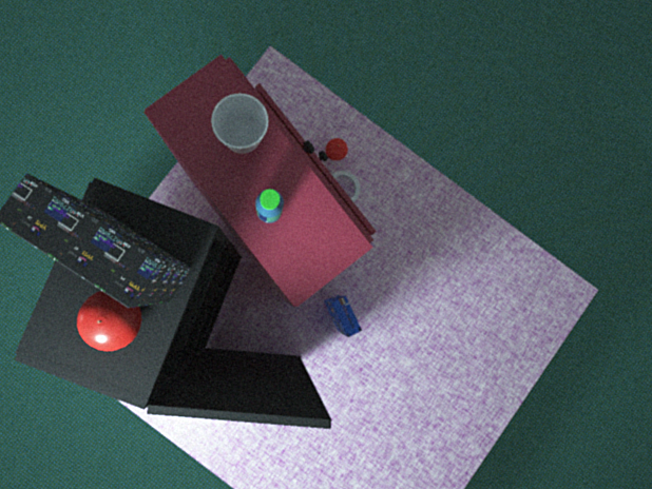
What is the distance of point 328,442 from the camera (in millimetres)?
1367

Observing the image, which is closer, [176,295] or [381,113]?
[176,295]

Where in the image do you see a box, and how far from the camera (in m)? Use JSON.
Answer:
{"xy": [92, 243], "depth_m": 0.480}

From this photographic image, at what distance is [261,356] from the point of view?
1277mm

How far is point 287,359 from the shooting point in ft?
4.158

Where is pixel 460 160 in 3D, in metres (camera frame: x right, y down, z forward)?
(0.635, -0.398, 2.435)

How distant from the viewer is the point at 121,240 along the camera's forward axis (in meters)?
0.483

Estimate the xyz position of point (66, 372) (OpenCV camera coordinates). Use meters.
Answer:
(-0.358, 0.177, 0.666)

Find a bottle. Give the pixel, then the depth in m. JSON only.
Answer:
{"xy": [269, 206], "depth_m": 0.766}

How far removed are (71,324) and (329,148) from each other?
88.9 centimetres

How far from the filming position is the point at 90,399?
7.002ft

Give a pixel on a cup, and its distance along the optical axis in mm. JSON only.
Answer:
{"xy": [240, 122], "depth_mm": 882}

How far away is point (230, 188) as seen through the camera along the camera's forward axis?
2.866 ft

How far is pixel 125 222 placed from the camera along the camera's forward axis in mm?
694

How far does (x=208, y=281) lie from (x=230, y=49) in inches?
71.16

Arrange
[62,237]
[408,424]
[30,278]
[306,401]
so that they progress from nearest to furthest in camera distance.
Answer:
[62,237], [306,401], [408,424], [30,278]

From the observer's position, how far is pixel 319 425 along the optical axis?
70.2 centimetres

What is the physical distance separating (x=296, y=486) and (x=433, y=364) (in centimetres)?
50.0

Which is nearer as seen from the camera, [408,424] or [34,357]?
[34,357]

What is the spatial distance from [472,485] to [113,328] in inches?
85.13
